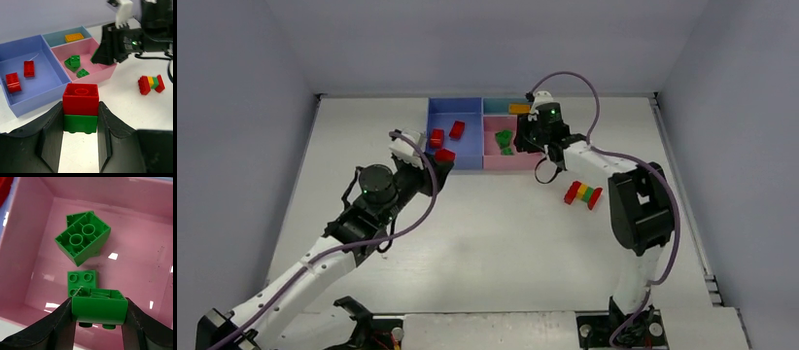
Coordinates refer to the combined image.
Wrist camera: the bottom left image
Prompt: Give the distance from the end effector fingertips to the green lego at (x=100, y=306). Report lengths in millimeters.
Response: About 29 mm

